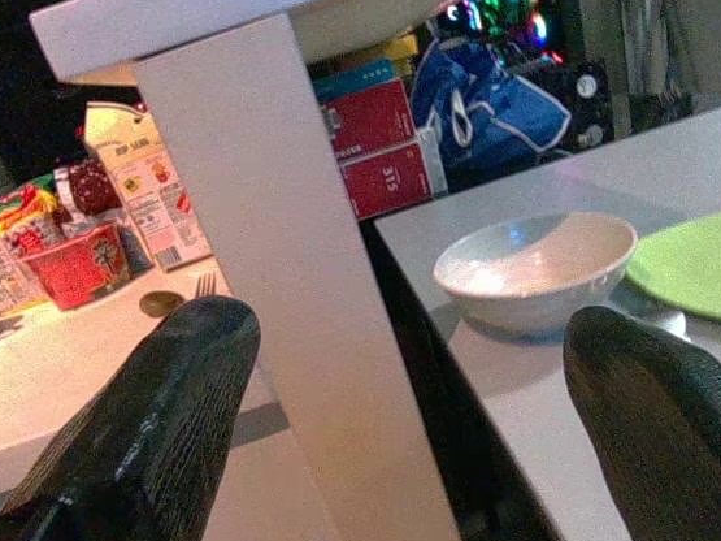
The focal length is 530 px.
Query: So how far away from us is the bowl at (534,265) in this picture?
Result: Around 456 mm.
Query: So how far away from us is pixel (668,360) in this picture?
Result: Around 72 mm.
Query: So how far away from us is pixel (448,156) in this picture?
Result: Around 927 mm.
